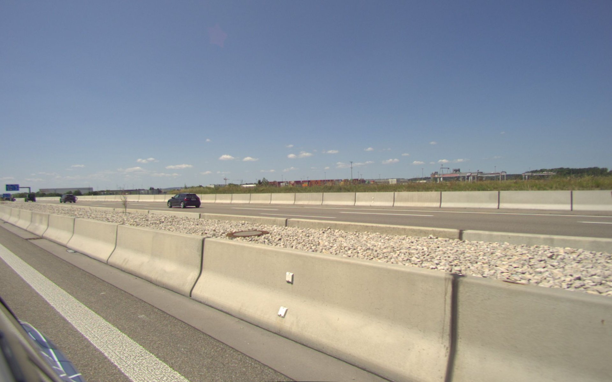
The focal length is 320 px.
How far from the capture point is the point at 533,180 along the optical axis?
2202 cm

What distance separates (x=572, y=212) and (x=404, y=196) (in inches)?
388

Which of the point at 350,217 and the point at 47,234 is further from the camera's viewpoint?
the point at 350,217

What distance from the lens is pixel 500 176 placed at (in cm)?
2379

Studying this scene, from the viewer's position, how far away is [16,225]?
51.4ft

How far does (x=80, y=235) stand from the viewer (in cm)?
870

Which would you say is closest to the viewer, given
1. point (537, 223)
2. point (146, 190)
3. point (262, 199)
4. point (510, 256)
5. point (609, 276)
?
point (609, 276)

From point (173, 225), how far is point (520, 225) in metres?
11.9

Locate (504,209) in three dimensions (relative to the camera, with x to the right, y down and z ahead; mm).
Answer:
(12449, 1148, 19506)

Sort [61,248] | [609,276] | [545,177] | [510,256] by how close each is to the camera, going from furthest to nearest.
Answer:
[545,177], [61,248], [510,256], [609,276]

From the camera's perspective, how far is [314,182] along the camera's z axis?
35632 millimetres

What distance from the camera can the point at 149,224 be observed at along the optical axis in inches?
310

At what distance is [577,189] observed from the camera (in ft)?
64.8

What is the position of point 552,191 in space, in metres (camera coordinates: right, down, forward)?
(14.43, 0.10, 18.27)

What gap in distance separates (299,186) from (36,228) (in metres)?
26.6

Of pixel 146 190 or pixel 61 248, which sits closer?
pixel 61 248

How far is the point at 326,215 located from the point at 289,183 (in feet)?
66.4

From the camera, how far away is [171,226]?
745cm

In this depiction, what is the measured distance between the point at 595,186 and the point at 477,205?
22.0ft

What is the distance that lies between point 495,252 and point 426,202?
808 inches

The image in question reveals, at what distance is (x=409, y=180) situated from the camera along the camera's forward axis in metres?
28.0

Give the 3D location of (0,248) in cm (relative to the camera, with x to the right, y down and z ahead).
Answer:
(-870, 163, 920)

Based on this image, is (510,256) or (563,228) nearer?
(510,256)
